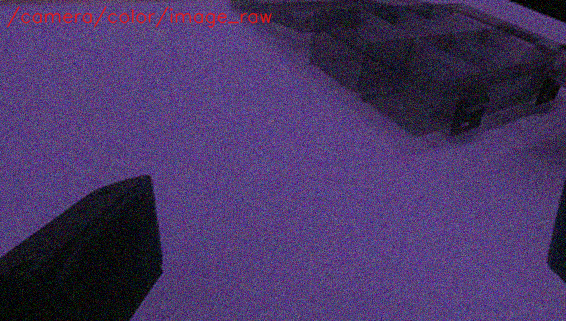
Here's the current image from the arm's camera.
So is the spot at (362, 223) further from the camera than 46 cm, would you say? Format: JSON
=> {"estimate": false}
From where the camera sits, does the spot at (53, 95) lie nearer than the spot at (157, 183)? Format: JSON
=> {"estimate": false}
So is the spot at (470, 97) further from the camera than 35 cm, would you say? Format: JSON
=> {"estimate": false}
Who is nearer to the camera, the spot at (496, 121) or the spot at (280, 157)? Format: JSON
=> {"estimate": "spot at (280, 157)"}
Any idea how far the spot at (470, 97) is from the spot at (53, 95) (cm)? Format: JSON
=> {"estimate_cm": 26.0}
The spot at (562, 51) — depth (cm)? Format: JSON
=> {"estimate_cm": 24.1}
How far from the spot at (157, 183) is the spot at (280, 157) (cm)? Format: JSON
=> {"estimate_cm": 6.7}
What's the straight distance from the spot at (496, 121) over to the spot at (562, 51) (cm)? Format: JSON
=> {"estimate_cm": 6.8}
